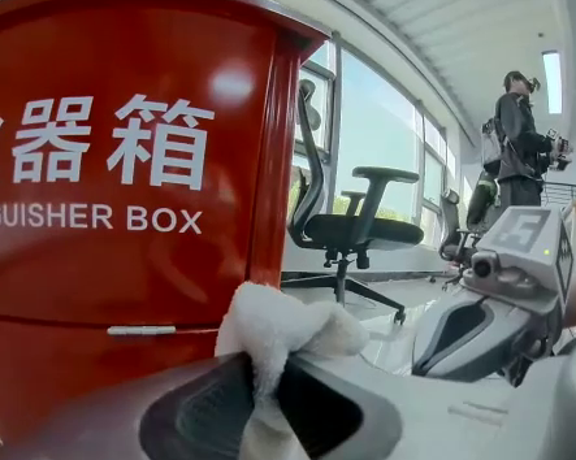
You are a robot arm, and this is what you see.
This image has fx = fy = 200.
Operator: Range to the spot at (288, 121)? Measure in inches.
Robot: The camera is 4.3 in from the spot at (288, 121).
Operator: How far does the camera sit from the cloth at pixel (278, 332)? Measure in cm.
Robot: Its depth is about 8.6 cm.
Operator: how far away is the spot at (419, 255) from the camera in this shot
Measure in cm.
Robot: Somewhere near 214.9 cm.
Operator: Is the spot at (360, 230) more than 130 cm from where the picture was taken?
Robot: no
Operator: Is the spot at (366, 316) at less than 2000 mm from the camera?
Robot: yes
